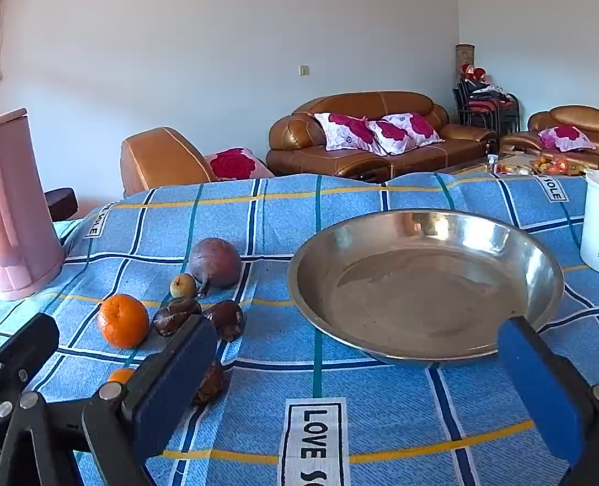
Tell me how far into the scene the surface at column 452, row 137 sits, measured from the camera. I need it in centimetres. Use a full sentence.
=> The range from the camera to the surface at column 452, row 137 is 300.6 centimetres.
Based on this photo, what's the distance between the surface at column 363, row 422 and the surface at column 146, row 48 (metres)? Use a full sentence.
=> Between the surface at column 363, row 422 and the surface at column 146, row 48, the distance is 2.617 metres.
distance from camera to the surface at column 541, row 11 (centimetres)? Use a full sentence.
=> Looking through the camera, the surface at column 541, row 11 is about 254.1 centimetres away.
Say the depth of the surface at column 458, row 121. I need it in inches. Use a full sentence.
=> The surface at column 458, row 121 lies at roughly 146.0 inches from the camera.
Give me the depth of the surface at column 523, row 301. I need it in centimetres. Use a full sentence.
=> In camera coordinates, the surface at column 523, row 301 has a depth of 24.1 centimetres.
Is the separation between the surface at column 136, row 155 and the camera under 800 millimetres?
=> no
